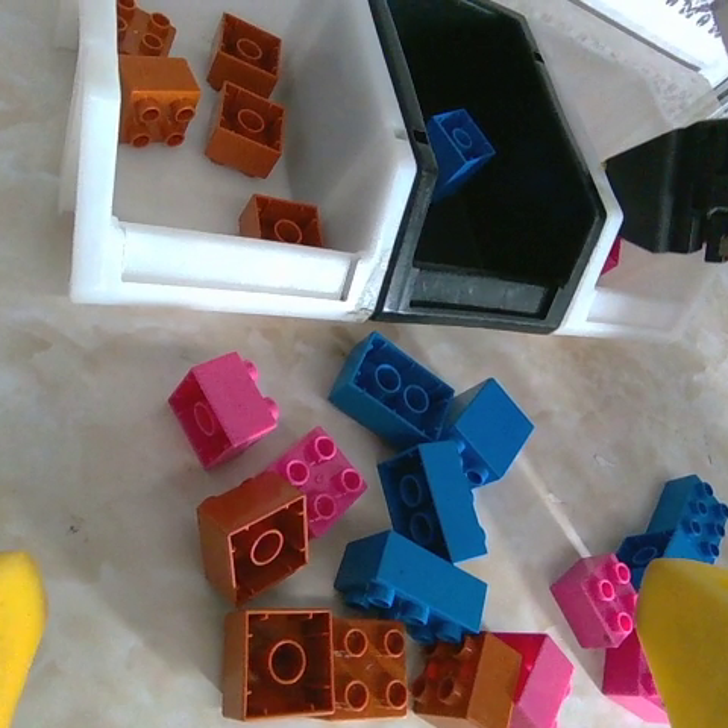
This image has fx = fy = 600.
Which way, right or left, should the blocky pink plastic lego at (219, 405) be shifted to be centred horizontally in the image?
right
The blue brick at (384, 390) doesn't move. Which way, right or left, does the blocky pink plastic lego at (219, 405) need to travel in the image to reach it?
right
If the robot picked up the blocky pink plastic lego at (219, 405), which way would it have to carry it in the image to reach the blue lego at (392, 577), down or up?
down
Does a forward move of 7.9 centimeters take the gripper's fingertips past the blue brick at (384, 390)?
nope
what side of the gripper is the blue lego at (392, 577) on, horizontally speaking, in this image?
right
What lateral direction should the gripper take to retreat from the pink brick at (313, 463)?
right
Which way in the image, up or down, should the robot move the pink brick at (313, 463) to put it at the blue lego at (392, 577)?
down
